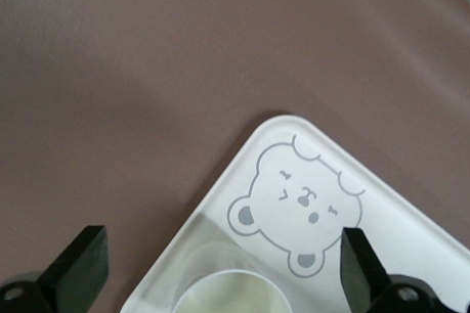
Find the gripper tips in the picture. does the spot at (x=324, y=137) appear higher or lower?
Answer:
higher
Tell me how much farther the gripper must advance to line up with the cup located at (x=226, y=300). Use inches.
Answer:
5.2
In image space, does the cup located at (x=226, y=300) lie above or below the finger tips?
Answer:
below
